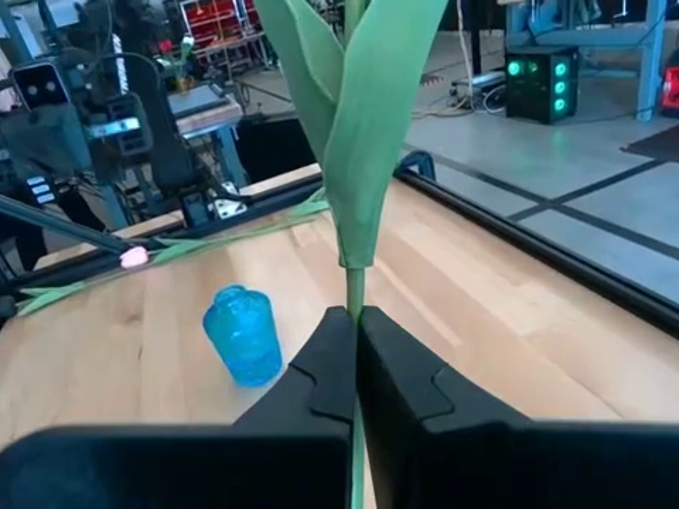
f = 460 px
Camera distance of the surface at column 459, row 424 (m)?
0.057
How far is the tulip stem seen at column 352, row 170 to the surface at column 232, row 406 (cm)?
40.3
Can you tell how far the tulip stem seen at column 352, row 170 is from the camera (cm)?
10.2
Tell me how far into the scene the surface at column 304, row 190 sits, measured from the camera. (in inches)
33.8
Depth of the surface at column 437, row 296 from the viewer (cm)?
53.6
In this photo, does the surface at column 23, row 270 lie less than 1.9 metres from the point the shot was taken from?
Yep.
